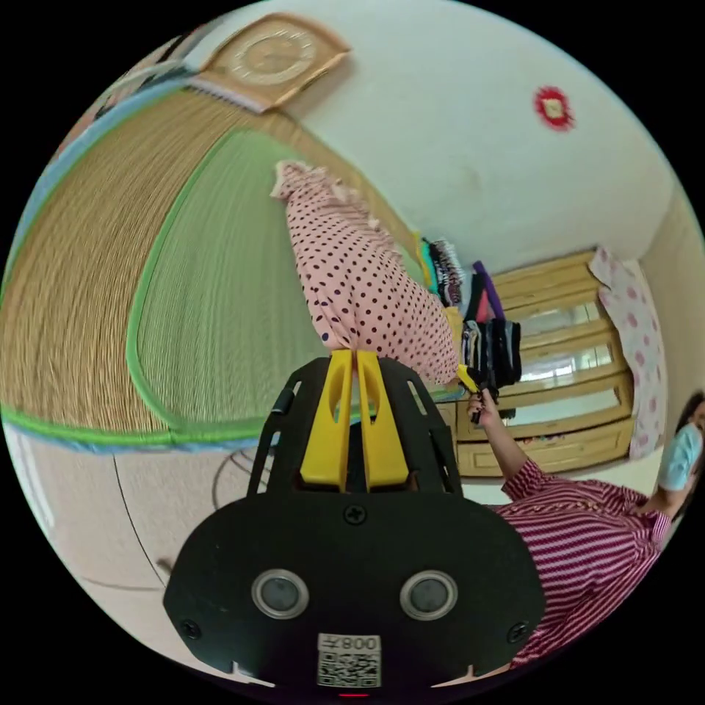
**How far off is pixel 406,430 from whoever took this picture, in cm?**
That's 7.7 centimeters.

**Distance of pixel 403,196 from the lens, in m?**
Depth: 0.885 meters.

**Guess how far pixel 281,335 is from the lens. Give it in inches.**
Around 11.5 inches.

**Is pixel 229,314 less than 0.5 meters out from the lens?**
yes

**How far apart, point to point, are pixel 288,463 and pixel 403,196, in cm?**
About 125.1 centimeters, straight-line.

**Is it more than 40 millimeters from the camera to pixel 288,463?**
yes

